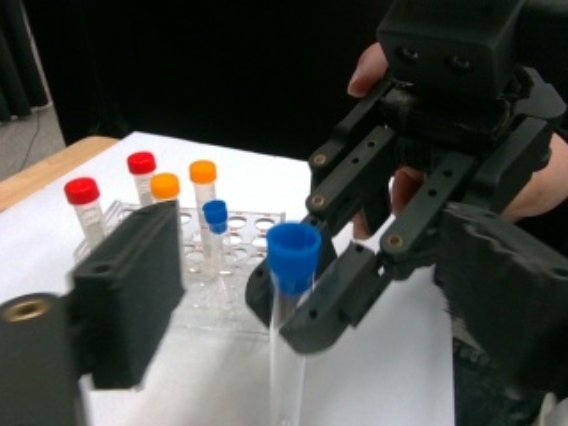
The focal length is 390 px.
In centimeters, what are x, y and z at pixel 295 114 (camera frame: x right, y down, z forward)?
(3.4, -29.7, 116.2)

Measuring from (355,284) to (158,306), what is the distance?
0.216 feet

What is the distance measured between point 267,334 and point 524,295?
26.7 cm

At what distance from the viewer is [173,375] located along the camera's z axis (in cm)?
28.1

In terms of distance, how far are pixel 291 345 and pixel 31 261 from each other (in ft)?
1.177

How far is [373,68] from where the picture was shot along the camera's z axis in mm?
183

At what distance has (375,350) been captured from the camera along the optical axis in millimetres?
310

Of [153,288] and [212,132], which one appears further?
[212,132]

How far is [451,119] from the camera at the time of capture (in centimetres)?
15.1

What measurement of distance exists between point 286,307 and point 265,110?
3.693 ft

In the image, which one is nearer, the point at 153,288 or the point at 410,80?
the point at 153,288

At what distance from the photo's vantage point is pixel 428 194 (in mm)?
137

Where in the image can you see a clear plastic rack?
[240,254]

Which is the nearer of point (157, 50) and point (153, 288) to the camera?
point (153, 288)

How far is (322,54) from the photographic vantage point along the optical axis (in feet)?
3.442

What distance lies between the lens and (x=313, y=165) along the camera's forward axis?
167mm

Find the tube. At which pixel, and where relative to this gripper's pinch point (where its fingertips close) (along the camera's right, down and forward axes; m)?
(286, 371), offset (-0.006, 0.050, 0.024)

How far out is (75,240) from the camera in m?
0.404

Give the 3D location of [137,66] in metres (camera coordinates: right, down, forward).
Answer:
(-0.503, -0.503, 1.299)
